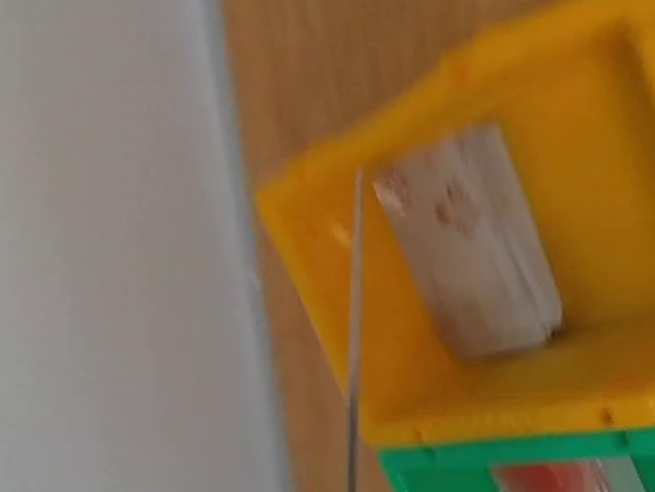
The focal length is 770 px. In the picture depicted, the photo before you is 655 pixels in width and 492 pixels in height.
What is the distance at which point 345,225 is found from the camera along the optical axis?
0.331 meters

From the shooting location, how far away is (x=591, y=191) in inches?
11.60

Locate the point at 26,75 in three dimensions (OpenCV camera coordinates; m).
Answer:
(-0.146, -0.082, 0.384)

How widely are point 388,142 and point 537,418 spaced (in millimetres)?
106

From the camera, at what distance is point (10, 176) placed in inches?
15.32

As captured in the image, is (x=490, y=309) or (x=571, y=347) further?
(x=490, y=309)

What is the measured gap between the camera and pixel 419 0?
0.326 meters

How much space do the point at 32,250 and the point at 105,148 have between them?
6.7 cm

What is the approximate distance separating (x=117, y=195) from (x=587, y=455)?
29.3 cm

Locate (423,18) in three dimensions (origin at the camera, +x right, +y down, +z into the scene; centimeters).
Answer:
(4.0, -9.4, 32.7)

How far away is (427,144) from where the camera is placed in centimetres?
31.6

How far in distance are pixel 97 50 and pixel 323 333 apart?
197mm

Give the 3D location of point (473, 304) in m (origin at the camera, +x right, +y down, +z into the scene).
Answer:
(0.062, 0.025, 0.328)

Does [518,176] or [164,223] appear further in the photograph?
[164,223]

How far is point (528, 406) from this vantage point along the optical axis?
254 millimetres

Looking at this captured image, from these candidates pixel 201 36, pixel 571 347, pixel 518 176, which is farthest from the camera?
pixel 201 36

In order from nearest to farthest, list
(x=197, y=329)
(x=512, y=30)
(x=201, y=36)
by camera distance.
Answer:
(x=512, y=30), (x=201, y=36), (x=197, y=329)

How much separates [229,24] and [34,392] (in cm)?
22.7

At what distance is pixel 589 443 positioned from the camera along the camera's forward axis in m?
0.240

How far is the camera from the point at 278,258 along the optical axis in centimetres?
46.6

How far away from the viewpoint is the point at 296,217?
320 millimetres

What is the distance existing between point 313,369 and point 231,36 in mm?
202

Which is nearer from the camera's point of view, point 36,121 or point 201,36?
point 36,121
